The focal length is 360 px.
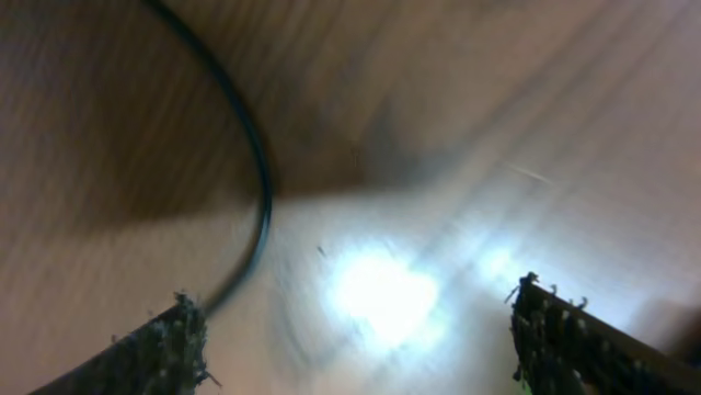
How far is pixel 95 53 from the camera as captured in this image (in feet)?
0.408

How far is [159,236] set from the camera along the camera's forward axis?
140 millimetres

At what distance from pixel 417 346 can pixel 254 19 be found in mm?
151

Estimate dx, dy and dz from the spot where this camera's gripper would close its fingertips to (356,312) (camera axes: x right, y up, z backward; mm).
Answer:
(4, -16, -60)

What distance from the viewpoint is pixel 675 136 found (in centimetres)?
15.2

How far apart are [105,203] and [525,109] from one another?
169 millimetres

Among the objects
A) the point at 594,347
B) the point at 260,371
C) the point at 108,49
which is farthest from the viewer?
the point at 260,371

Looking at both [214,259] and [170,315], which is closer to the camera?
[170,315]

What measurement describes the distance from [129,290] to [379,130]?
119 mm

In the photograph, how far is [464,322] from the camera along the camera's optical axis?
0.526 feet

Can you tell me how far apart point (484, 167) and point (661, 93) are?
81 mm

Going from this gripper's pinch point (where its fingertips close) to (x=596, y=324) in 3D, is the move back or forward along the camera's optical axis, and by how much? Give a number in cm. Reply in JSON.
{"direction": "back", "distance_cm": 2.5}

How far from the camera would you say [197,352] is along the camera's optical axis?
95 mm

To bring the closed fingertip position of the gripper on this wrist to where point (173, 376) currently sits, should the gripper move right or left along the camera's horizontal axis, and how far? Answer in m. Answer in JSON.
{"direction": "left", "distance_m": 0.040}

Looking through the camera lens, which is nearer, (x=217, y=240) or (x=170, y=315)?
(x=170, y=315)

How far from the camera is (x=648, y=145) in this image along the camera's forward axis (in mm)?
151

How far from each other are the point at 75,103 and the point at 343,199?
0.341ft

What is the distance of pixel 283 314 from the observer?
0.151 m

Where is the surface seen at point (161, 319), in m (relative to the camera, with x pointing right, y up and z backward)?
(-0.042, -0.028, -0.081)

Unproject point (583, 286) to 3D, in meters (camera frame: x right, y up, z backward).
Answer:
(0.109, -0.042, -0.163)

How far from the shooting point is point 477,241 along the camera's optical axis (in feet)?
0.502

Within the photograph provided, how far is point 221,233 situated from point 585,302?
0.550ft

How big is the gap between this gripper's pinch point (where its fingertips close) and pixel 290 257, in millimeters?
57

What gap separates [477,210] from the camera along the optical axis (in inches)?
5.90

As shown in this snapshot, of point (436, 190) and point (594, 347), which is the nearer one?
point (594, 347)

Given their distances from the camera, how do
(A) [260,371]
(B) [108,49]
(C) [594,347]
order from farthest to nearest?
(A) [260,371] > (B) [108,49] > (C) [594,347]

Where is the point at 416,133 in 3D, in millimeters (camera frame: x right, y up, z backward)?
(28, 25, -141)
